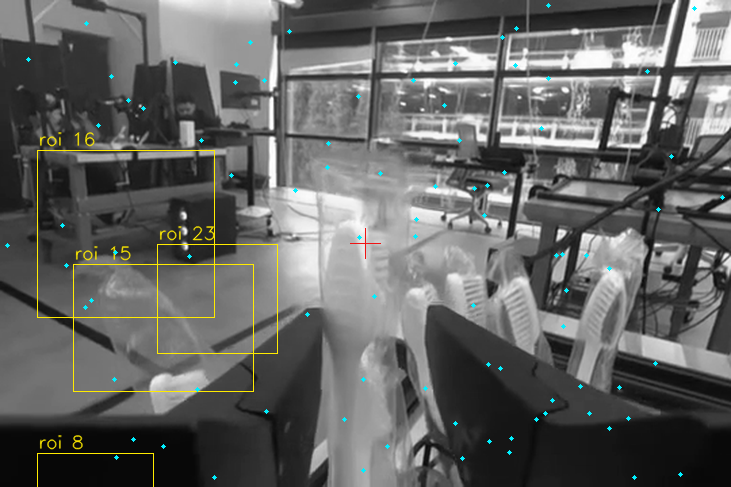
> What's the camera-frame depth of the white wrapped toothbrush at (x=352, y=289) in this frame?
11.0 centimetres
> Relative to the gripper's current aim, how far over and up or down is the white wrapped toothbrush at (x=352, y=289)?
0.7 centimetres to the left, 0.8 centimetres up
